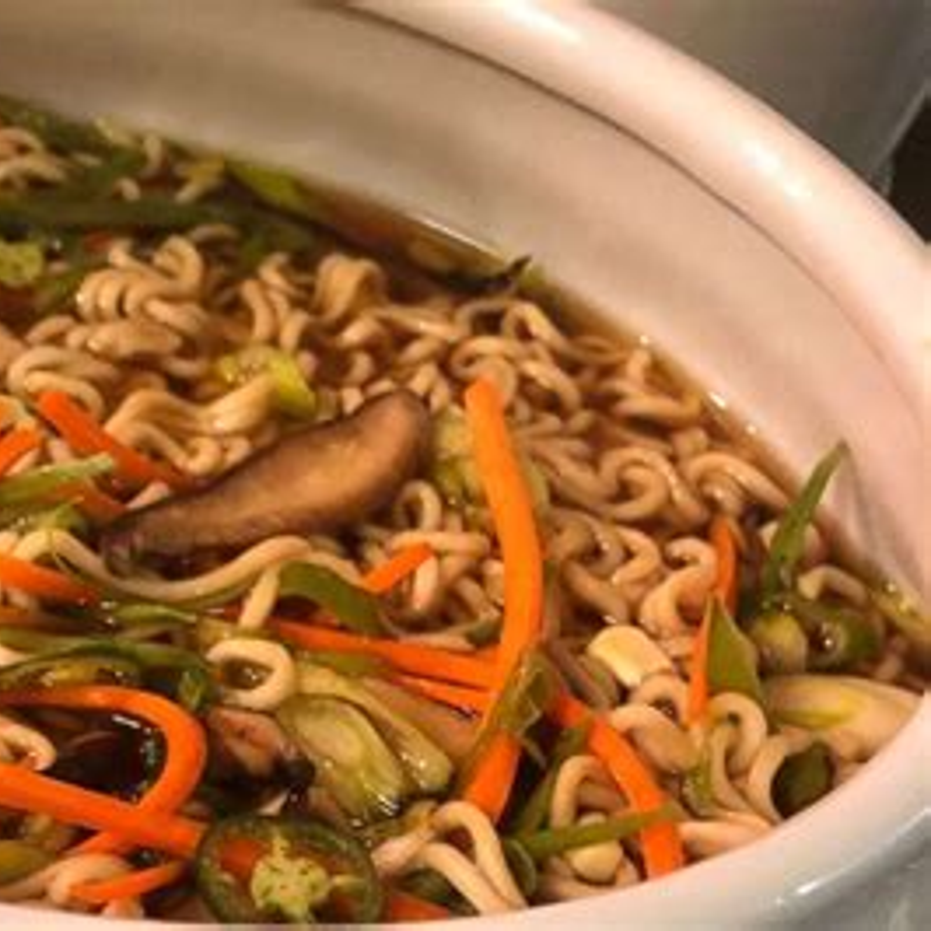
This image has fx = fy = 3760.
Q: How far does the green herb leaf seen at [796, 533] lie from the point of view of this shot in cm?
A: 42.9
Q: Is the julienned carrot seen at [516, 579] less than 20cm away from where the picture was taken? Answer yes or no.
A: no
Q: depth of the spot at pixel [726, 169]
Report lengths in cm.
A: 44.2
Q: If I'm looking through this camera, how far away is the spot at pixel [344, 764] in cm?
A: 38.8
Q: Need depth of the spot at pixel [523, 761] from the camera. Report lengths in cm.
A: 39.3
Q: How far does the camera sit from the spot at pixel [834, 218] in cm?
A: 42.7
